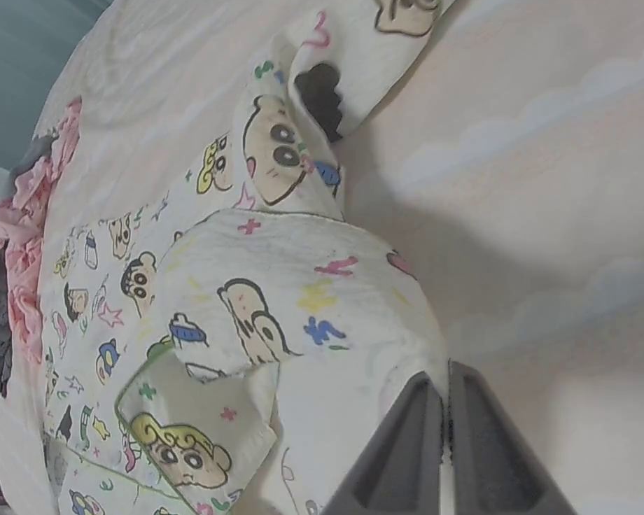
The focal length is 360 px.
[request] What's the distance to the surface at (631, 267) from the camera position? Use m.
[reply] Roughly 0.09 m.
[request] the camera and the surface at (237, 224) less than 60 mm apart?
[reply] no
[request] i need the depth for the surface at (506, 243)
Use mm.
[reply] About 125 mm from the camera.
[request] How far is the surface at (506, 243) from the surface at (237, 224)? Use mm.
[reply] About 102 mm apart.
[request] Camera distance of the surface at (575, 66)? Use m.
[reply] It's 0.11 m away.
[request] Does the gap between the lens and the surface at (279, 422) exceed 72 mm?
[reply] yes
